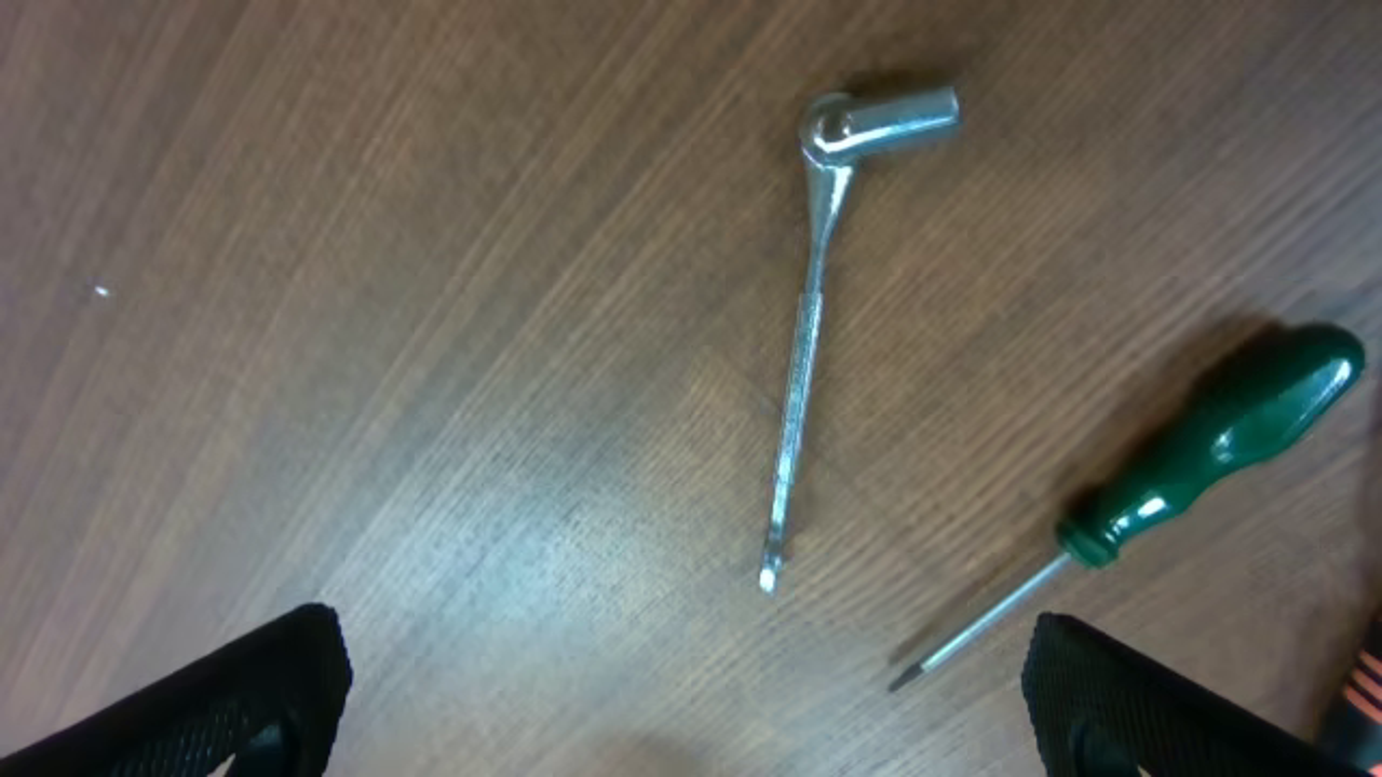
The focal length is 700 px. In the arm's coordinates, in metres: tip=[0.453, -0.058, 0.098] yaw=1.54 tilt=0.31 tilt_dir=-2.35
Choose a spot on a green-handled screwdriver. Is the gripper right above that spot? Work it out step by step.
Green-handled screwdriver: pixel (1264, 396)
Spot straight below the gripper: (774, 431)
Gap right in the image ≈ 0.108 m
Gap up in the image ≈ 0.020 m
Image right, in the arm's axes = (cos(yaw), sin(yaw)) = (cos(1.54), sin(1.54)) = (0.031, 1.000)
Image up, in the arm's axes = (-sin(yaw), cos(yaw)) = (-1.000, 0.031)
Move = gap right × image right + gap up × image up = 0.108 × (0.031, 1.000) + 0.020 × (-1.000, 0.031) = (-0.017, 0.109) m
New position = tip + move = (0.453, -0.058) + (-0.017, 0.109) = (0.436, 0.051) m
Length of the move = √((-0.017)² + 0.109²) = 0.110 m
Lined up (within 0.02 m)? 0.110 ≥ 0.02, so no
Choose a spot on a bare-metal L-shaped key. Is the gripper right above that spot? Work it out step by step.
Bare-metal L-shaped key: pixel (851, 128)
Spot straight below the gripper: (774, 431)
Gap right in the image ≈ 0.017 m
Gap up in the image ≈ 0.079 m
Image right, in the arm's axes = (cos(yaw), sin(yaw)) = (cos(1.54), sin(1.54)) = (0.031, 1.000)
Image up, in the arm's axes = (-sin(yaw), cos(yaw)) = (-1.000, 0.031)
Move = gap right × image right + gap up × image up = 0.017 × (0.031, 1.000) + 0.079 × (-1.000, 0.031) = (-0.078, 0.019) m
New position = tip + move = (0.453, -0.058) + (-0.078, 0.019) = (0.375, -0.039) m
Length of the move = √((-0.078)² + 0.019²) = 0.080 m
Lined up (within 0.02 m)? 0.080 ≥ 0.02, so no
